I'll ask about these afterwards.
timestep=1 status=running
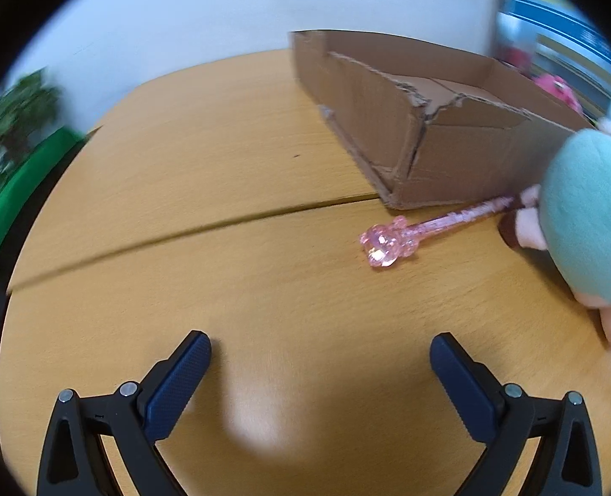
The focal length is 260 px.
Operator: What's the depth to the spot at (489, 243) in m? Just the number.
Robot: 0.147
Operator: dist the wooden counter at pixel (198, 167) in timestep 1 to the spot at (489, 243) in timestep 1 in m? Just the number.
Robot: 0.242
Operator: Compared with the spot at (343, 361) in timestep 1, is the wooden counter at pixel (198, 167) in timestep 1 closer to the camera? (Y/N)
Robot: N
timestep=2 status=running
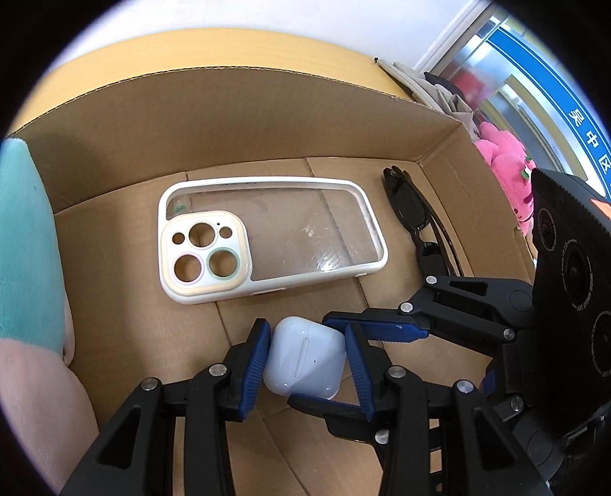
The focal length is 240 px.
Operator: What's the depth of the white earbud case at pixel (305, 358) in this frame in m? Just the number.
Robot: 0.107
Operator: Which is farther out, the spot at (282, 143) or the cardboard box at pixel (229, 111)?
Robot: spot at (282, 143)
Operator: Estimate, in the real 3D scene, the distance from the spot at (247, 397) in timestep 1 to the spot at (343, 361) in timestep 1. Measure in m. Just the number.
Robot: 0.047
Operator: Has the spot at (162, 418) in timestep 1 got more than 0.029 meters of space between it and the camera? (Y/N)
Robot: Y
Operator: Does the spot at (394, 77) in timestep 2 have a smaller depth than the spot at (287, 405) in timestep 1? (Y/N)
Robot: N
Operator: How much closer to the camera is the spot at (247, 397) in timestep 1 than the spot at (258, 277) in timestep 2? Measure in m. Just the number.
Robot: 0.030
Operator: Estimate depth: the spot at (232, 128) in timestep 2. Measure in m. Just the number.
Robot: 0.122
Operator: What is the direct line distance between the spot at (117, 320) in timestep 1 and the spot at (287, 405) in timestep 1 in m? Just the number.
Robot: 0.114
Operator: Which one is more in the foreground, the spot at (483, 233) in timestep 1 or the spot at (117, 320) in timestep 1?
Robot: spot at (117, 320) in timestep 1
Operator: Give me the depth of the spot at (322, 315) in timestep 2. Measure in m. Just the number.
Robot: 0.142
